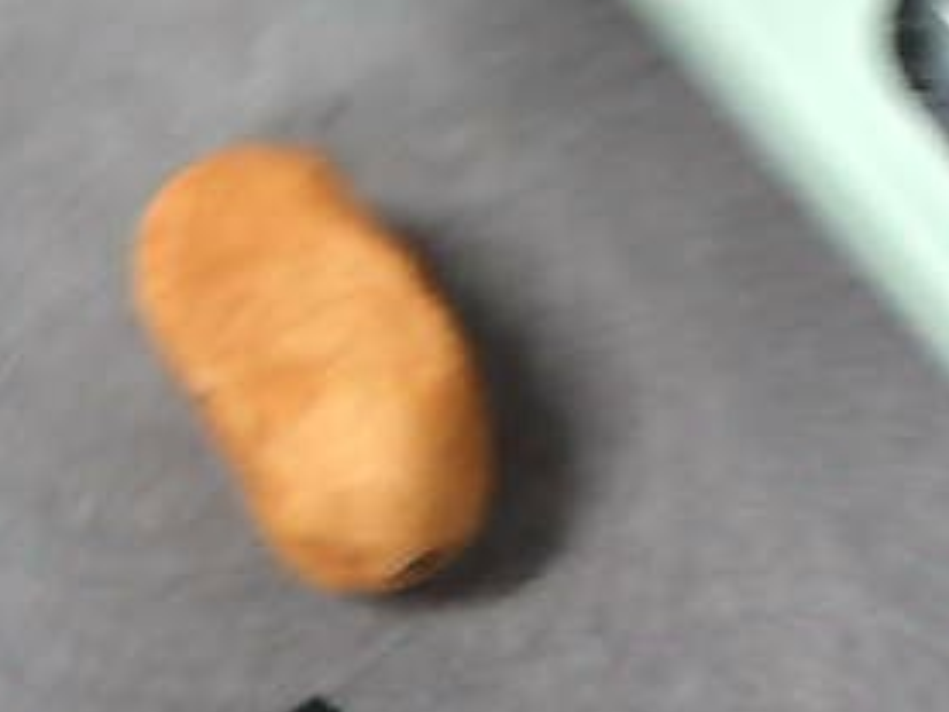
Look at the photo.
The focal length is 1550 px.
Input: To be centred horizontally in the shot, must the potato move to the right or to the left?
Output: right
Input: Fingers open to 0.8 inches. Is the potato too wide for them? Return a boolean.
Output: true
